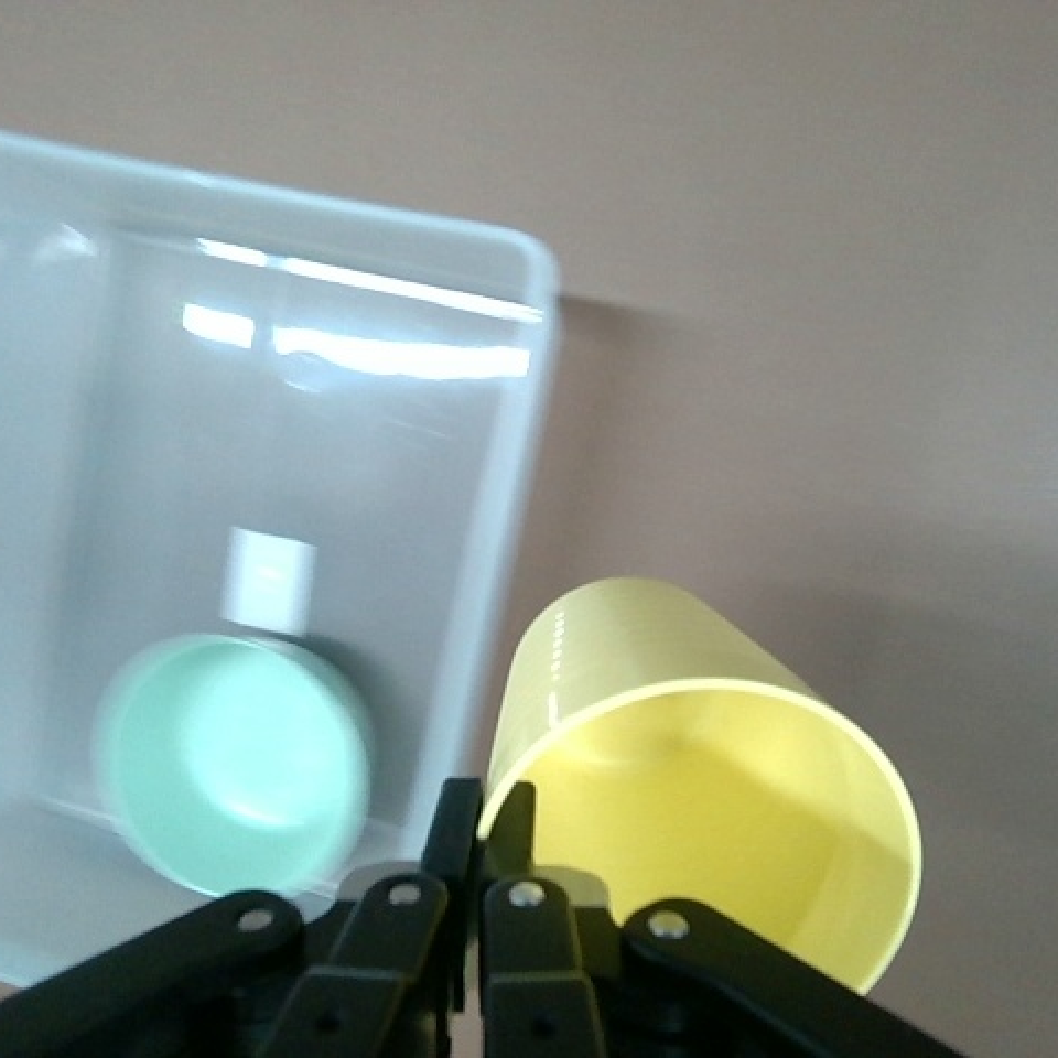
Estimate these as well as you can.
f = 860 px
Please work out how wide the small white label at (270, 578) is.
About 0.043m across.
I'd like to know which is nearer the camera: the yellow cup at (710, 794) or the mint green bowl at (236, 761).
The yellow cup is in front.
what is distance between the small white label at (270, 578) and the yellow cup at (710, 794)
It comes to 0.266m.
